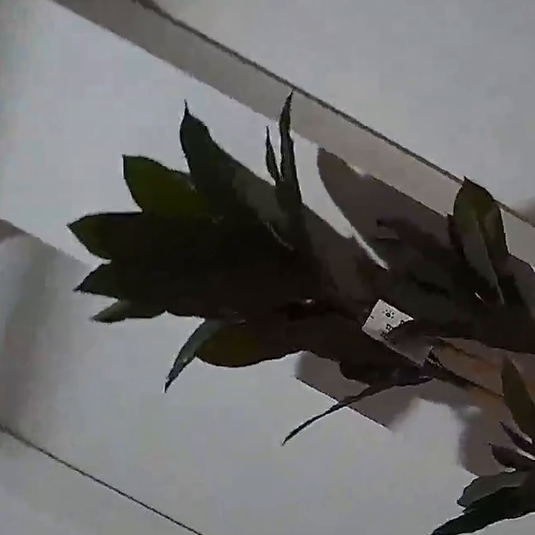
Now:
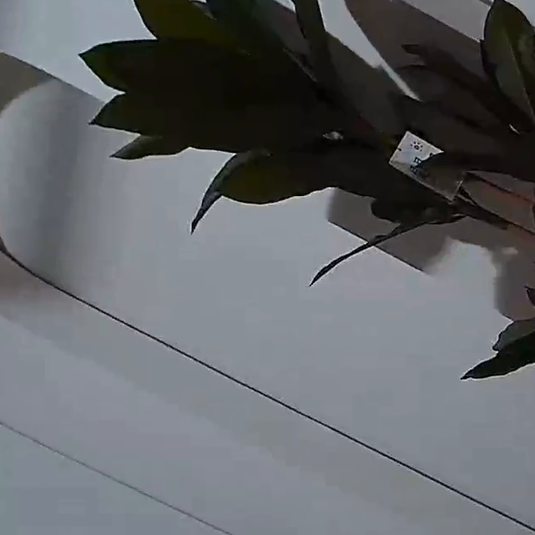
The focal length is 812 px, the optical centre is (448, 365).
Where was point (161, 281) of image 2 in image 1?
[121, 432]
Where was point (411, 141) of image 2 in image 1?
[383, 309]
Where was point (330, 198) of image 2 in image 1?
[301, 361]
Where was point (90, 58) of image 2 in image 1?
[77, 227]
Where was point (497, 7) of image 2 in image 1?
[467, 188]
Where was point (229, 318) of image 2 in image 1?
[188, 469]
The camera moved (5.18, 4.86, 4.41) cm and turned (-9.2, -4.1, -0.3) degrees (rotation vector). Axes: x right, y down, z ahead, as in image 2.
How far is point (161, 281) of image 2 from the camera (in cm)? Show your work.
Same point in image 1: (121, 432)
Lens distortion: too large to triangulate
Estimated depth ~ 215.3 cm
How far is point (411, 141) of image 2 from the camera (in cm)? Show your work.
Same point in image 1: (383, 309)
Lens distortion: small
Corrected for the turn = (383, 309) rotated by (9.2, 4.1, 0.3) degrees = (441, 176)
Parallax in y = 176 - 141 = 35 px
Pixels from centre = 176 - 365 = -189 px
Depth = (focal length * move down - pixels from centre * move ahead) / parallax = (812 * 4.86 - (-189) * 4.41) / 35 = (3946.32 - (-833.49)) / 35 = 4779.81 / 35 = 136.6 cm
